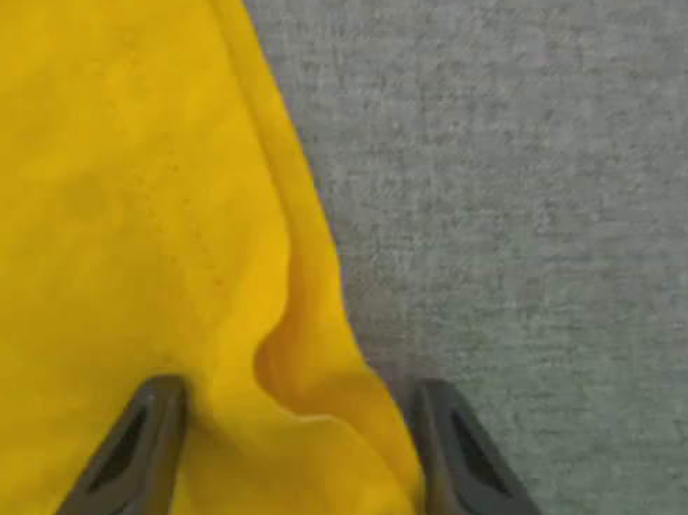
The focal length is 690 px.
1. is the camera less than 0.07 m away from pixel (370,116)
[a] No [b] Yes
[a] No
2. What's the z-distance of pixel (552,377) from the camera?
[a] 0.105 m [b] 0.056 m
[a] 0.105 m
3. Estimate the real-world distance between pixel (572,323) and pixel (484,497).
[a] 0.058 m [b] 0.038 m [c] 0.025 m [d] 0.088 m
[b] 0.038 m
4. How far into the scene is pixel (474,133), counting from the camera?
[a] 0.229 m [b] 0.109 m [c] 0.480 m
[b] 0.109 m
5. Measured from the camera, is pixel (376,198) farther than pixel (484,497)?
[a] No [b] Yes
[b] Yes
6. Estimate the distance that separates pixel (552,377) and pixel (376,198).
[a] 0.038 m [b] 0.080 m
[a] 0.038 m
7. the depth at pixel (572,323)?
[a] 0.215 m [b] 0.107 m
[b] 0.107 m
